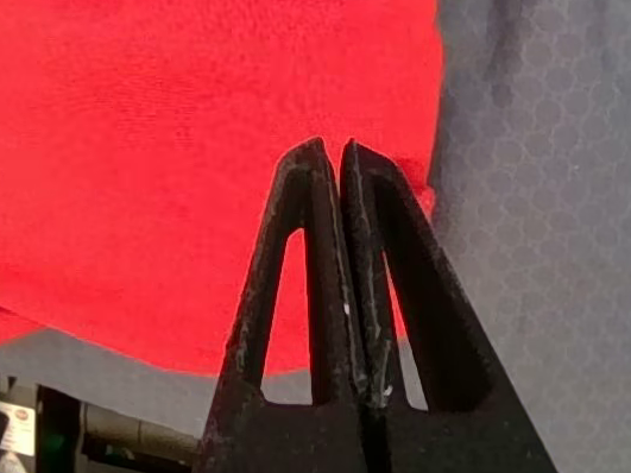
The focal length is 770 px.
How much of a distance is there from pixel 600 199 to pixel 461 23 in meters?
0.06

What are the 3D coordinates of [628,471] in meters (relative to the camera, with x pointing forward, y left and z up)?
(0.262, -0.101, -0.076)

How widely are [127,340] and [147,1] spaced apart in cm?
9.2

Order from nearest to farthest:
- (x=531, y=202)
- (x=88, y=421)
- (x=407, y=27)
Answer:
(x=407, y=27) → (x=531, y=202) → (x=88, y=421)

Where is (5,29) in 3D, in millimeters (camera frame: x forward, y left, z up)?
(165, 70, 46)

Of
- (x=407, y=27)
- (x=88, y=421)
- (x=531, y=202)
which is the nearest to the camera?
(x=407, y=27)

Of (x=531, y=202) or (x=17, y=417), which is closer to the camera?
(x=531, y=202)

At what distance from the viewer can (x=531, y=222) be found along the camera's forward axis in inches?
8.57

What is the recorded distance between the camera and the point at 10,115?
0.18m

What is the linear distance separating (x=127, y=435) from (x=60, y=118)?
0.64 meters

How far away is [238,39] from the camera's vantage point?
160 mm

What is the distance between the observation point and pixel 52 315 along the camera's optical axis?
0.21m

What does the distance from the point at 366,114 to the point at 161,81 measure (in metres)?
0.05

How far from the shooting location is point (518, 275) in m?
0.23

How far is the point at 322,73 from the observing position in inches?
6.39

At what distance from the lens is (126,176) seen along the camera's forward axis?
181 millimetres

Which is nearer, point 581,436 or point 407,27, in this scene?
point 407,27

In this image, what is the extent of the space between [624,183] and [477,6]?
0.205ft

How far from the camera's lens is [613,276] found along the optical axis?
0.22 meters

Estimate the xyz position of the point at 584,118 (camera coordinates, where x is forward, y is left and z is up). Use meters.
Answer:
(0.203, -0.070, 0.031)

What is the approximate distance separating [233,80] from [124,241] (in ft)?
0.17

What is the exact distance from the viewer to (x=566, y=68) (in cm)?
19.8

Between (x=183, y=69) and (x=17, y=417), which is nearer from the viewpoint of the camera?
(x=183, y=69)
